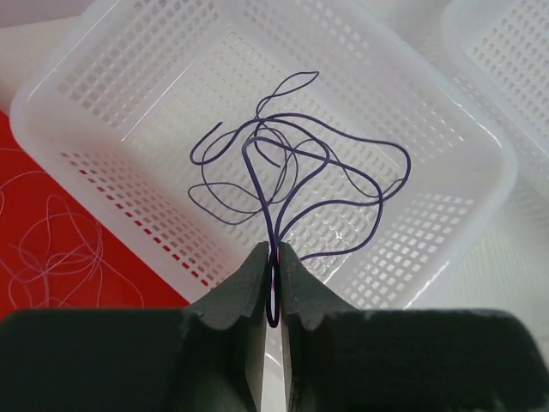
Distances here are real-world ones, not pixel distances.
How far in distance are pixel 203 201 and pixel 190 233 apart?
0.164 ft

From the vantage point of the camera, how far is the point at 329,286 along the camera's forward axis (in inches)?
3.64

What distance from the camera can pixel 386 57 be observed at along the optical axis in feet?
0.915

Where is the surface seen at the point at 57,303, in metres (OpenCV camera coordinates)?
(-0.222, 0.095, 0.363)

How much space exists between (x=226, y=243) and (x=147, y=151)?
0.133 metres

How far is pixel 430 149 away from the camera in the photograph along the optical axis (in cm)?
32.0

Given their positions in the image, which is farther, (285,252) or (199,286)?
(199,286)

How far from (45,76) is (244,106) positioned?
18.3cm

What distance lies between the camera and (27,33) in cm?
38.4

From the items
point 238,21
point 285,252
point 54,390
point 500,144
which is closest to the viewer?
point 54,390

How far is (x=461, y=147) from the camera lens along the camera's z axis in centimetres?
28.8

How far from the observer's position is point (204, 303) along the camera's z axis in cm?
8.2

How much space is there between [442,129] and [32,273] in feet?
1.440

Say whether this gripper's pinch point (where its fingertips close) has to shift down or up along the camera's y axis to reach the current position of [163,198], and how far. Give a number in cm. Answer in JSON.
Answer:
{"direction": "up", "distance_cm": 3.4}

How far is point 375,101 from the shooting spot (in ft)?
1.071

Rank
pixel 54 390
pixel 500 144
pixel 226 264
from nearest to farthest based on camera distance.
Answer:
pixel 54 390, pixel 500 144, pixel 226 264

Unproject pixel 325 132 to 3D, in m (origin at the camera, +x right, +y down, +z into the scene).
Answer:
(0.067, -0.090, 0.366)

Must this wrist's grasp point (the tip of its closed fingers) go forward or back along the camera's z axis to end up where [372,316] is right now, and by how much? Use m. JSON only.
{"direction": "back", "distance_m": 0.114}

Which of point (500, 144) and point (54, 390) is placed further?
point (500, 144)

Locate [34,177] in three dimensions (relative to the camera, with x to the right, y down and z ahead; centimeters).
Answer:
(-25.2, -4.2, 37.2)

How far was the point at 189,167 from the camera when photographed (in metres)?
0.366

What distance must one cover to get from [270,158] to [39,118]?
212 mm

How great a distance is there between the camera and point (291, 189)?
0.363 metres

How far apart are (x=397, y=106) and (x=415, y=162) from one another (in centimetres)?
6.7

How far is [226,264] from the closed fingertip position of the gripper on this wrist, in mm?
186

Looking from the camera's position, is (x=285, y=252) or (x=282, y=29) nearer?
(x=285, y=252)

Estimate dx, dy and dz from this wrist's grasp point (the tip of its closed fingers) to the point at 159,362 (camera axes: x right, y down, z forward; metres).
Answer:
(-0.009, -0.002, -0.115)
